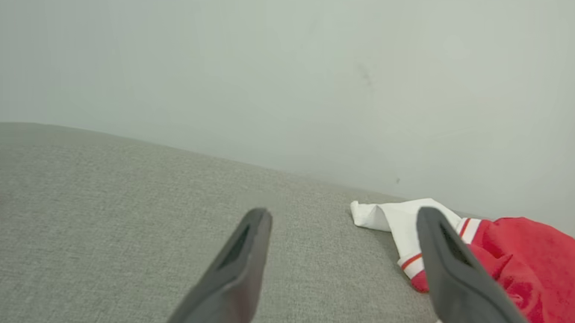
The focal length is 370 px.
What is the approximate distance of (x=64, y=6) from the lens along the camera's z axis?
1.848ft

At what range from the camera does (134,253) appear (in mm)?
241

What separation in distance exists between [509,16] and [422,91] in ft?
0.58

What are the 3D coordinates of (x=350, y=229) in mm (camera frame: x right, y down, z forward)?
(54, 59, 314)

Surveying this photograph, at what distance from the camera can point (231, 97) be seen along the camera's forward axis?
62.1 centimetres

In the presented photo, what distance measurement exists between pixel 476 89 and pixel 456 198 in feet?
0.75

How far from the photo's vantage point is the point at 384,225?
0.32m

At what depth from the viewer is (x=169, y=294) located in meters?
0.22

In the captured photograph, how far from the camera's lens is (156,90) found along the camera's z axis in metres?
0.62

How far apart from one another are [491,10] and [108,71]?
606 millimetres

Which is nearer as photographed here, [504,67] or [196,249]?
[196,249]

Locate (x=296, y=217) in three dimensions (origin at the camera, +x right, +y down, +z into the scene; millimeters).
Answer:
(8, 48, 316)

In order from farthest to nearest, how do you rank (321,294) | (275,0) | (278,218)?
(275,0)
(278,218)
(321,294)

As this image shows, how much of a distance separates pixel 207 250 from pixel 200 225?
1.12 inches

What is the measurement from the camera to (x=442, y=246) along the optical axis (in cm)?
8.2

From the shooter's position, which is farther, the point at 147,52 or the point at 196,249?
the point at 147,52

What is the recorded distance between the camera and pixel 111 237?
252 millimetres

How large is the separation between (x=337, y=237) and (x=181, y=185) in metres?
0.14

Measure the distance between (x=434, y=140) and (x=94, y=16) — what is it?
0.58m

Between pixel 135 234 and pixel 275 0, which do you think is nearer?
pixel 135 234

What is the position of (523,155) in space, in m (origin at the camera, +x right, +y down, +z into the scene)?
(0.456, -0.012, 0.666)

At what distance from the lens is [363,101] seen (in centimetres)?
61.9

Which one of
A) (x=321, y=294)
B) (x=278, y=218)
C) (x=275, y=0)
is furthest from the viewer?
(x=275, y=0)
